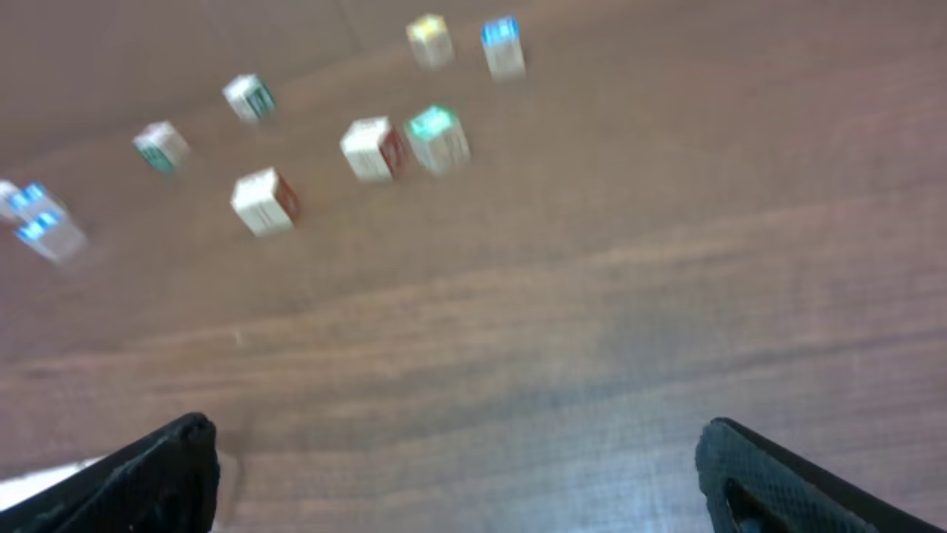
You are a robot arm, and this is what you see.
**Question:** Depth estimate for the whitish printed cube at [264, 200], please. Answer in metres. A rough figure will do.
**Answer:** 0.33 metres.

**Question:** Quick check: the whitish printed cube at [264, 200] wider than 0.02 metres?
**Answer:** yes

